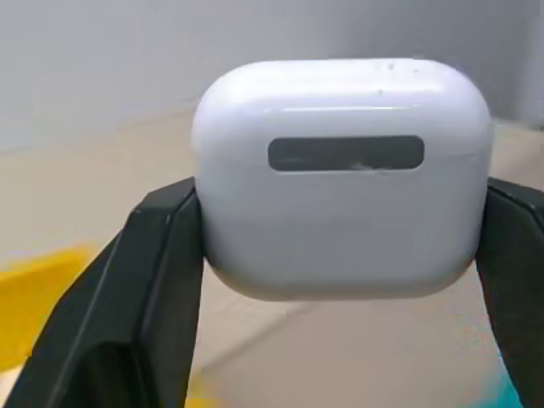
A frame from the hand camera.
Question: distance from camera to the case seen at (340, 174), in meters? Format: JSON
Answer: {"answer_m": 0.083}

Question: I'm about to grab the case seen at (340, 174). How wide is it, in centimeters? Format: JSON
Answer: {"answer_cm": 4.7}

